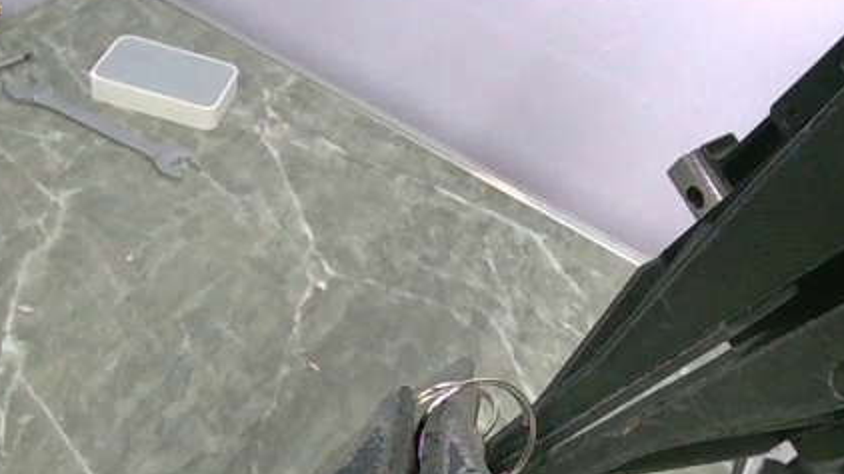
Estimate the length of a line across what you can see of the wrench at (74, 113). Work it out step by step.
Actual size ≈ 16.8 cm
Opposite edges: (4, 80), (188, 167)
Size in pixels = sqrt((188 - 4)^2 + (167 - 80)^2) = 204 px
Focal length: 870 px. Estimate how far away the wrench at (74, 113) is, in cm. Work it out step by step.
Distance = focal length * actual size / size in pixels = 870 * 16.8 / 204 = 71.6 cm
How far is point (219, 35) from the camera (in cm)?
79.7
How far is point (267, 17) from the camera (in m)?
0.83
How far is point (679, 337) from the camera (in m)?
0.15
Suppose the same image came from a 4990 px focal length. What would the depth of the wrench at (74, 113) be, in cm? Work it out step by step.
Distance = focal length * actual size / size in pixels = 4990 * 16.8 / 204 = 410.9 cm
